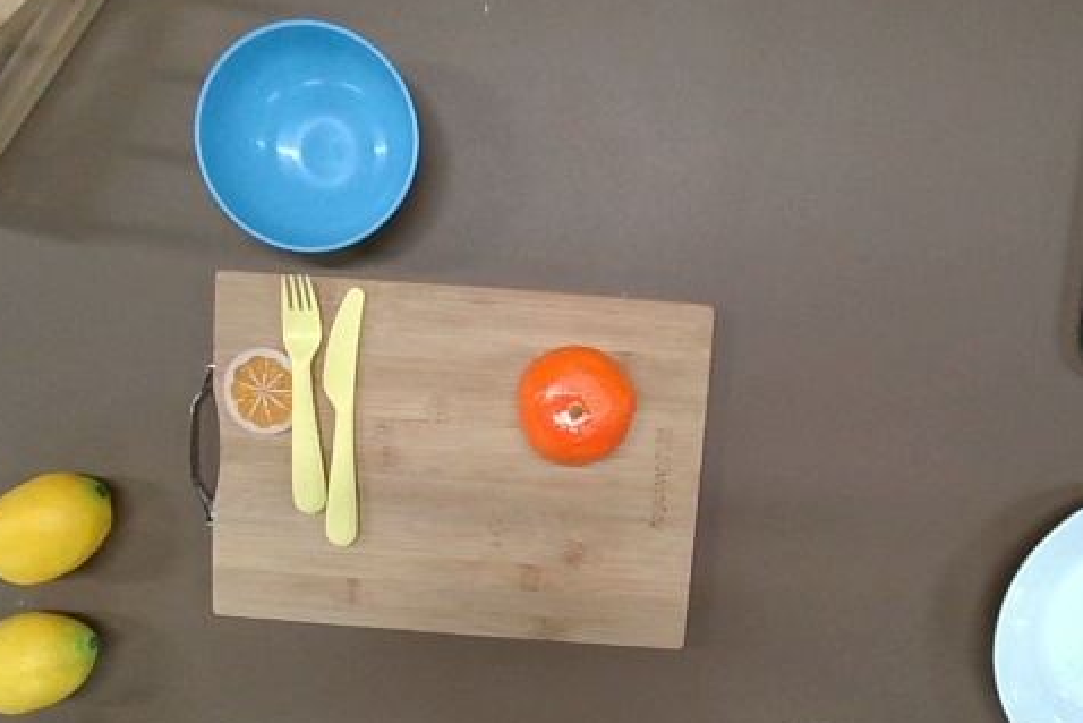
Width-wise, the orange @ column 574, row 393 comes in at 7.1 cm.
Measured in 3D, the distance from the yellow fork @ column 297, row 295 to the yellow knife @ column 343, row 347 is 4.5 cm.
The direct distance between the wooden cutting board @ column 488, row 540 and the orange @ column 574, row 393 works out to 13.5 cm.
